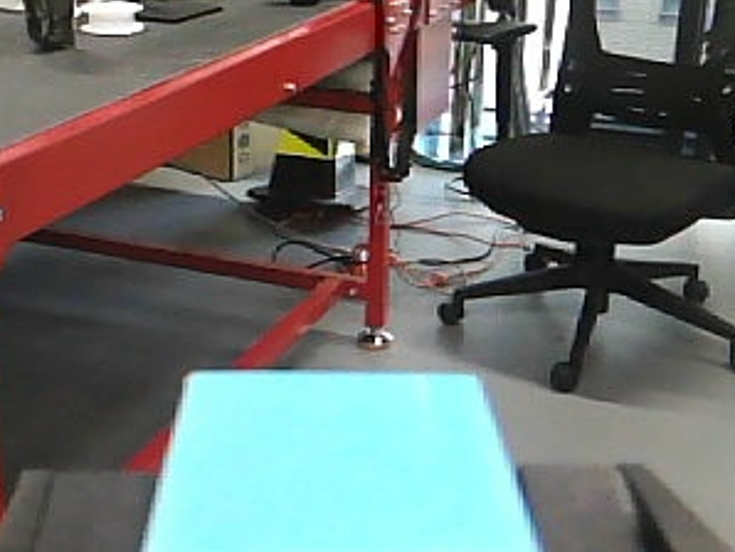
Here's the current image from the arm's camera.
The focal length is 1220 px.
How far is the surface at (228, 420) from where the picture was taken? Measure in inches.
Approx. 4.0 inches

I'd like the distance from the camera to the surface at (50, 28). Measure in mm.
Approx. 1715 millimetres

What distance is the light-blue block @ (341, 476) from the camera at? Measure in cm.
Approx. 9.4 centimetres

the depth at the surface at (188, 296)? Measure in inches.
Approx. 107.5 inches

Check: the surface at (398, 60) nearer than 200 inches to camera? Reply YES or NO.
YES

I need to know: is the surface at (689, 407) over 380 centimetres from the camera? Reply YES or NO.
NO

